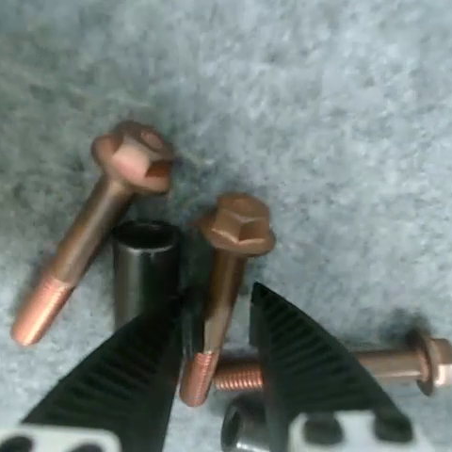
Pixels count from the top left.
From the image, the width of the sleeve is estimated at 0.7 inches.
Between the sleeve and the cross bolt located at (391, 364), the one that lies farther from the camera is the cross bolt.
The picture puts the table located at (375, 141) at a depth of 4.4 inches.
The distance between the lens and the outer bolt located at (93, 245) is 4.4 inches.
